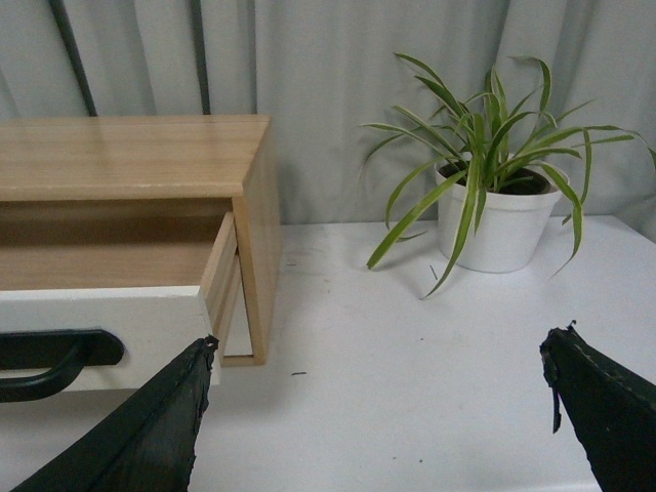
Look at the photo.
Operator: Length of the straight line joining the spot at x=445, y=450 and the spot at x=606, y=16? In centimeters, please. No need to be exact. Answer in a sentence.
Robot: The real-world distance between the spot at x=445, y=450 and the spot at x=606, y=16 is approximately 57 cm.
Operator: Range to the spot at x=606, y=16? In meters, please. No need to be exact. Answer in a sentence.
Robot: The range from the camera to the spot at x=606, y=16 is 0.53 m.
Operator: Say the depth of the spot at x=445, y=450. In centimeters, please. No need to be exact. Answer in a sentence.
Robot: Seen from the camera, the spot at x=445, y=450 lies at a depth of 35 cm.
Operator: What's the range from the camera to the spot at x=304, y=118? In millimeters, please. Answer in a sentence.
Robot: In this image, the depth of the spot at x=304, y=118 is roughly 607 mm.
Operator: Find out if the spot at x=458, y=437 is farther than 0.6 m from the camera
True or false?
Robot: false
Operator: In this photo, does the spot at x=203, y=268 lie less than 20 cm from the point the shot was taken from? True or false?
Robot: false
